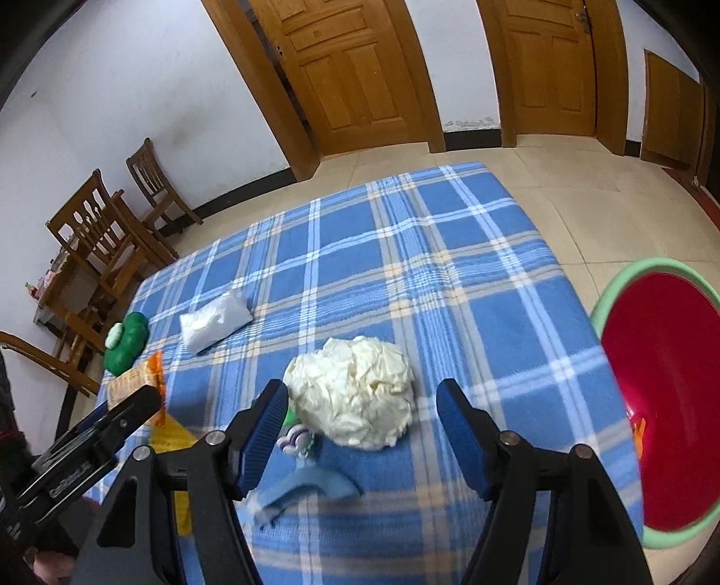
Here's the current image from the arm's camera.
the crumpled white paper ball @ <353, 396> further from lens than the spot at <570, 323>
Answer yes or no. no
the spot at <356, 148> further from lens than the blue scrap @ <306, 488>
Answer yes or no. yes
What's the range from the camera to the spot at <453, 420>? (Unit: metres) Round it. 0.09 m
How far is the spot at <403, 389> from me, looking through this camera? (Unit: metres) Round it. 0.12 m
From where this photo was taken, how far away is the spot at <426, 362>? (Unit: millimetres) 154 mm
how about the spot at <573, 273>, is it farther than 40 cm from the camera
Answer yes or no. yes
